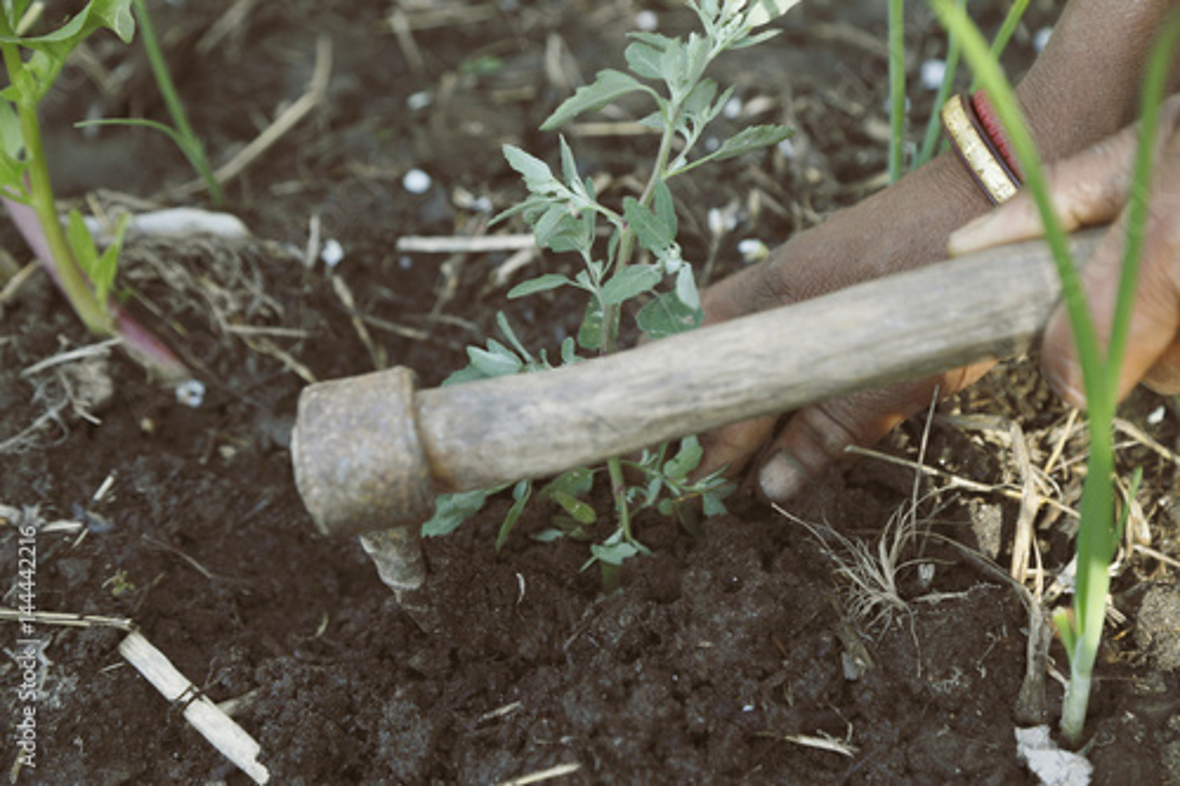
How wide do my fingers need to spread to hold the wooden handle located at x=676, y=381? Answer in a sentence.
It's about 1.3 in across.
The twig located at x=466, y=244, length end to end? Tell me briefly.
Around 2.8 in long.
